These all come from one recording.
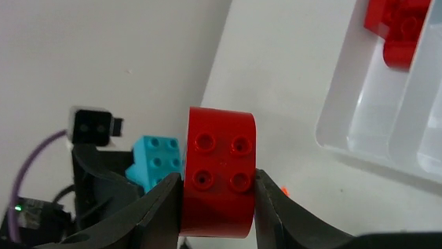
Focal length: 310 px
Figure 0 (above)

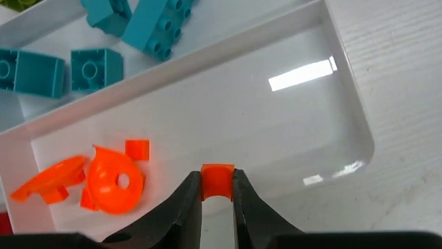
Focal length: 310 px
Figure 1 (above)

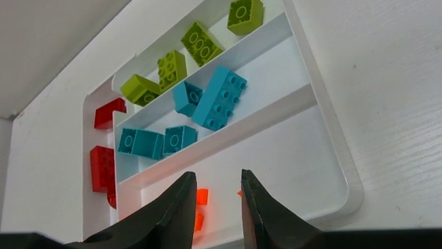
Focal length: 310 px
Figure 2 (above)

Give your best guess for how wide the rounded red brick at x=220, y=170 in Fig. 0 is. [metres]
0.030
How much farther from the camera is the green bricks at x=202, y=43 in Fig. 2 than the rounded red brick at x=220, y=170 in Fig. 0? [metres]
0.232
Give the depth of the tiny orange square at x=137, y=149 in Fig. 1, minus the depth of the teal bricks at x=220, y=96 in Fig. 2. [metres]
-0.073
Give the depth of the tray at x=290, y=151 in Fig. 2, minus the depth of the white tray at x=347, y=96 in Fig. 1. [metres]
0.076
